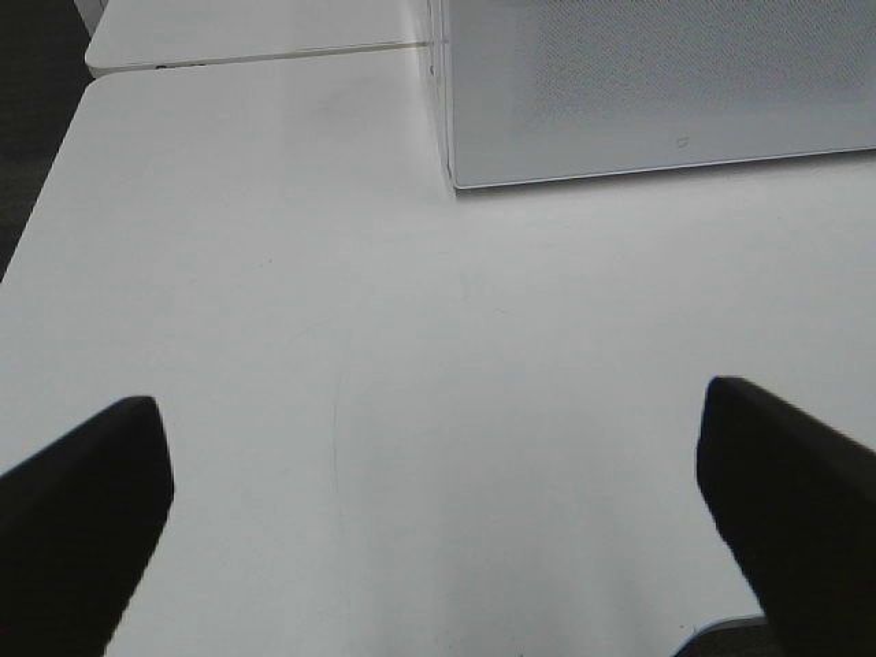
[request] where's the microwave located at (659,84) from the tool tip, lateral vertical and depth
I need it in mm.
[reply] right 158mm / up 45mm / forward 381mm
